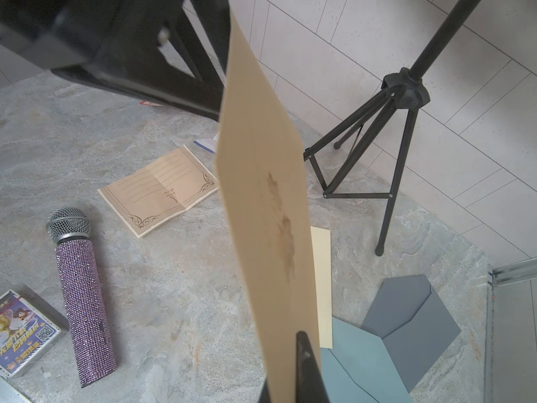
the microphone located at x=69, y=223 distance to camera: 34 centimeters
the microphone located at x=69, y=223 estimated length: 23 centimeters
